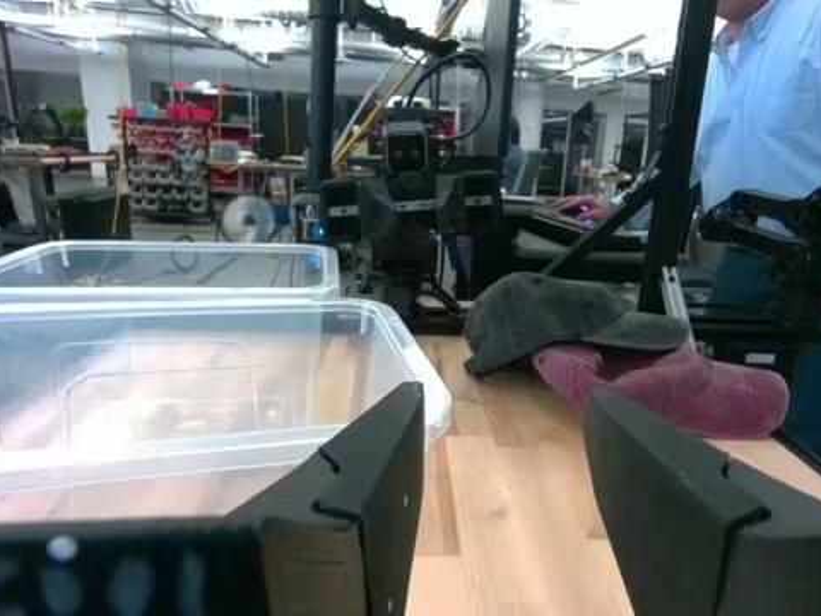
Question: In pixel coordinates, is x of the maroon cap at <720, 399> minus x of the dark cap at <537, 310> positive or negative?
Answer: Positive

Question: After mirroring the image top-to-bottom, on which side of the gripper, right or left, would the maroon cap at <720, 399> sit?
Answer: Right

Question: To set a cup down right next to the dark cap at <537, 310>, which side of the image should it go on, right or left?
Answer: Right

